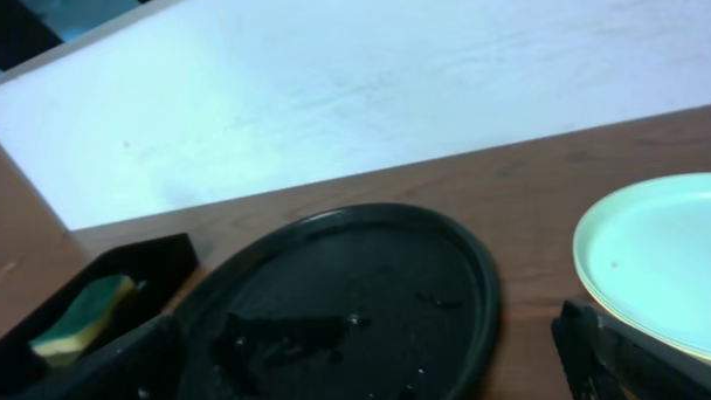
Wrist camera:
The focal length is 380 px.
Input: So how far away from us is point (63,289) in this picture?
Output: 557 mm
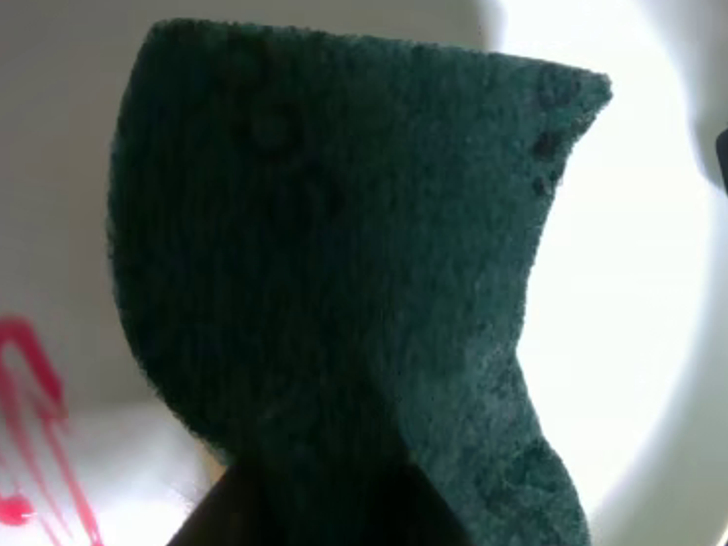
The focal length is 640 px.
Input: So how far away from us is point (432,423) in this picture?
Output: 93 mm
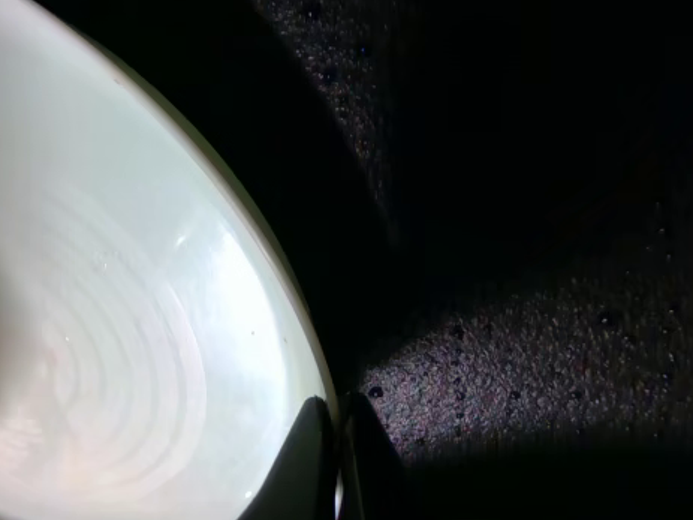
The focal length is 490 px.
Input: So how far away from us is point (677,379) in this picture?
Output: 94 mm
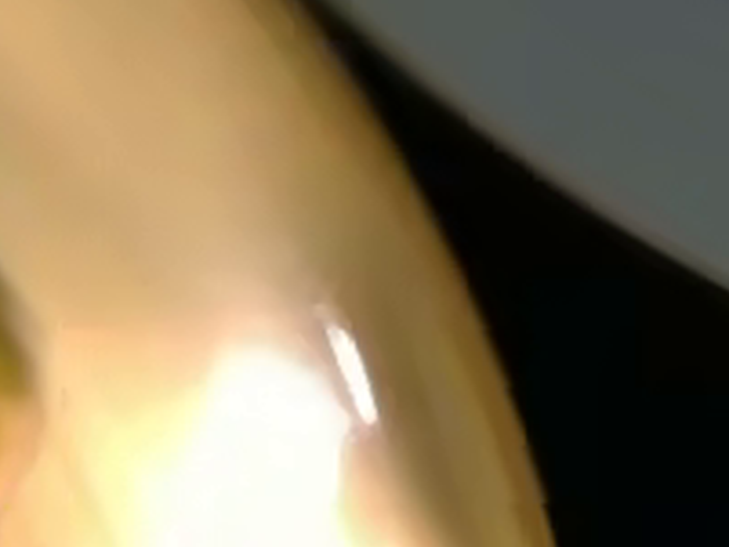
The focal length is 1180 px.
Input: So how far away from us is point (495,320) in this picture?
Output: 88 mm
